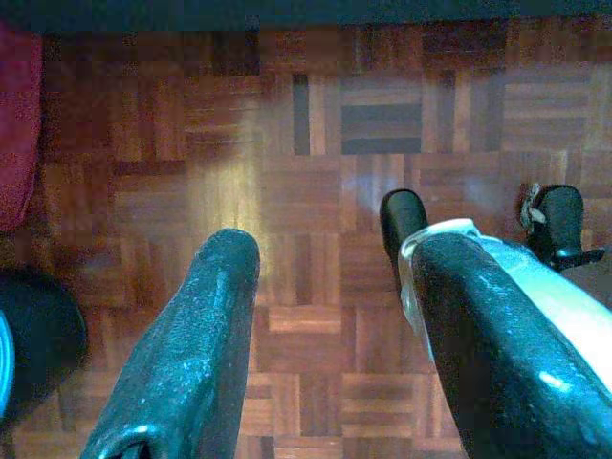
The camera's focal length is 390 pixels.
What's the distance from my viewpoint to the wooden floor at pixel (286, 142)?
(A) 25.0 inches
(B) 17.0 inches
A
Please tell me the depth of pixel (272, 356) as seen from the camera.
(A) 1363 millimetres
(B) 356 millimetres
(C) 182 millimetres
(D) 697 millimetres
D
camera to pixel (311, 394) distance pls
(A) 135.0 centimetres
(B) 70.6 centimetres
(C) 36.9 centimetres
B
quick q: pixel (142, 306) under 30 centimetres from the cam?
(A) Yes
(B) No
B
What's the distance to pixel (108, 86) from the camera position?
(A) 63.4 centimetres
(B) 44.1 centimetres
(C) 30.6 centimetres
A
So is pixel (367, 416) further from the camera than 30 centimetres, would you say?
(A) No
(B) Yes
B
